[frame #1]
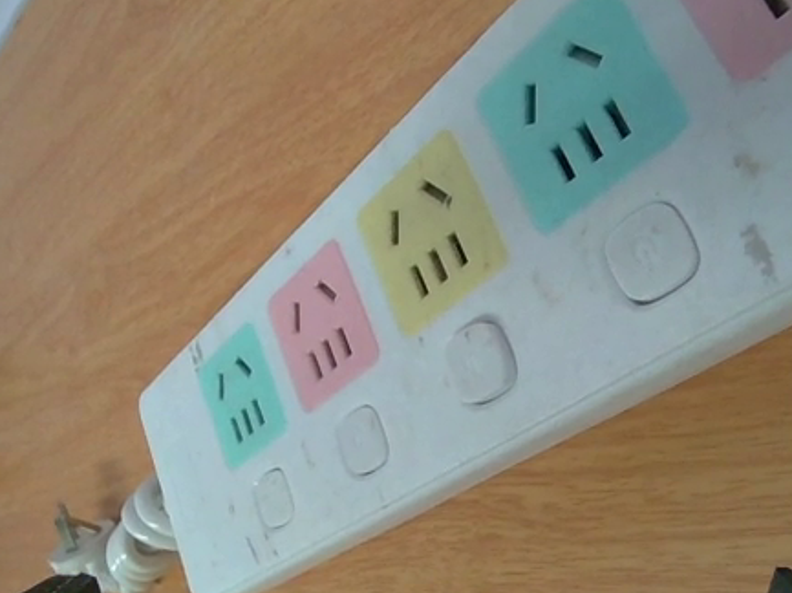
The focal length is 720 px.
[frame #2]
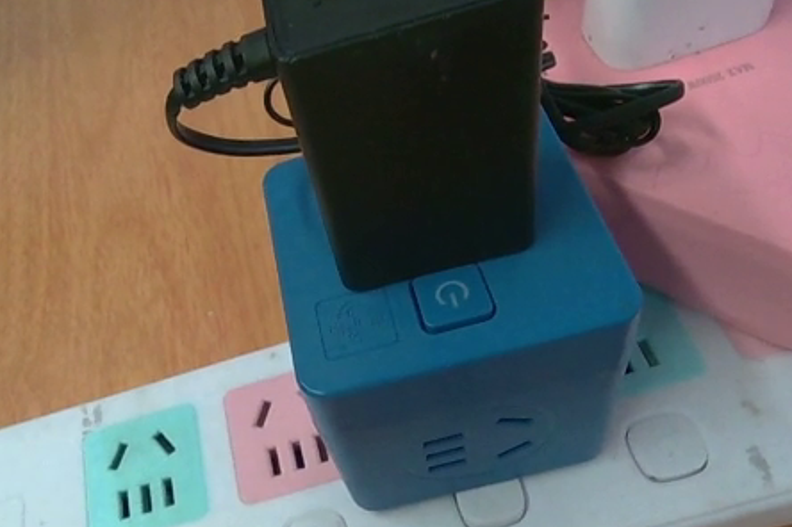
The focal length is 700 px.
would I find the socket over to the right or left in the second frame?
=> Left.
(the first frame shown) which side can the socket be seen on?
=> Right.
